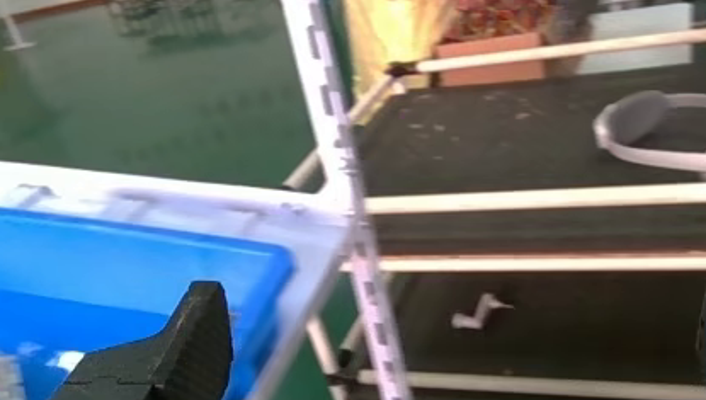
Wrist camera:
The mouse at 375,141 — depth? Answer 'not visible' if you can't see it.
not visible
